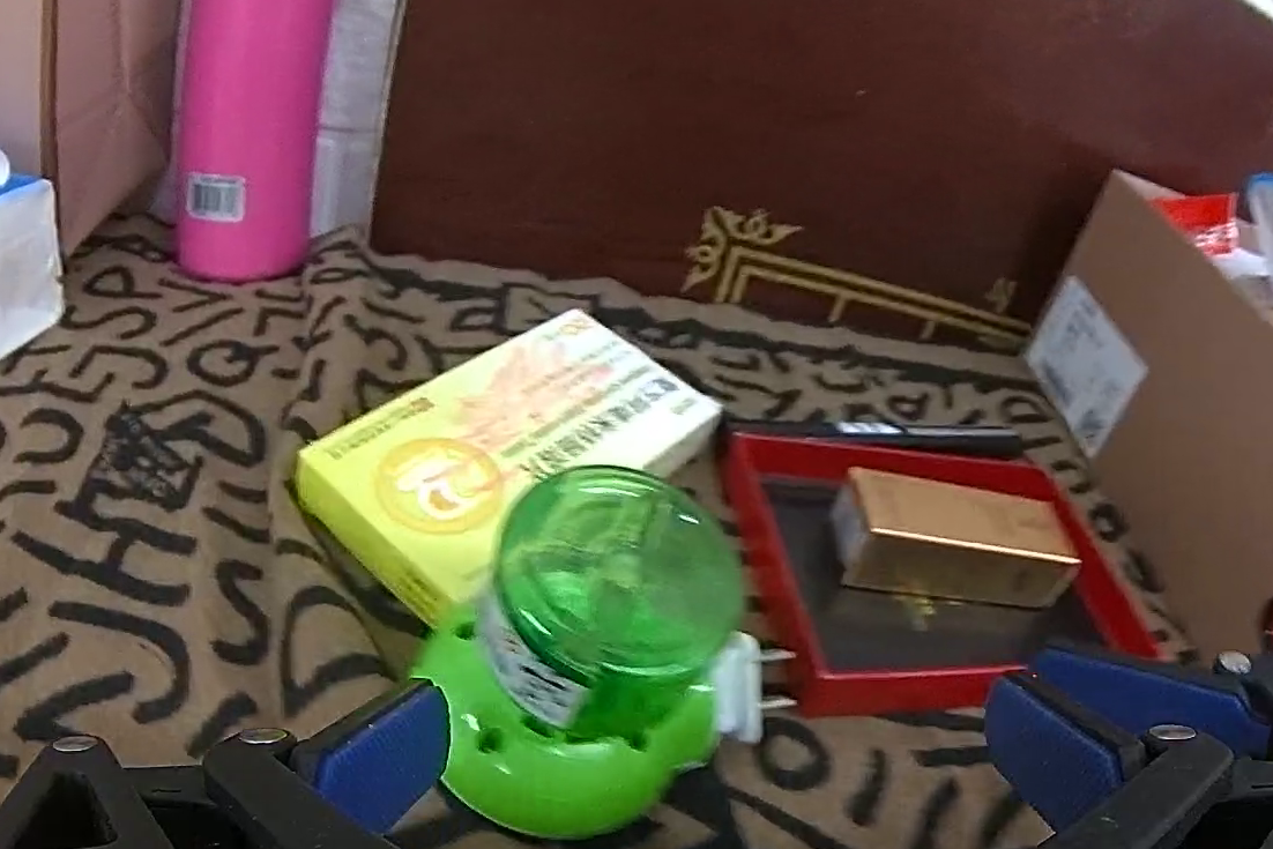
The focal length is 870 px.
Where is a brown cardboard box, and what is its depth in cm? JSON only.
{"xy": [1253, 479], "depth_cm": 28.7}
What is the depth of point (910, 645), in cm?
26.2
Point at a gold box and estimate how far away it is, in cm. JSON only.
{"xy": [953, 543], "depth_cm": 26.7}
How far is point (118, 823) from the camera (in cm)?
6.6
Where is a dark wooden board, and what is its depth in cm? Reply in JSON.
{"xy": [861, 98], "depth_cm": 37.3}
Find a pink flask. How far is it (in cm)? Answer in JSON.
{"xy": [260, 64], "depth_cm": 28.2}
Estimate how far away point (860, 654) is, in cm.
25.4
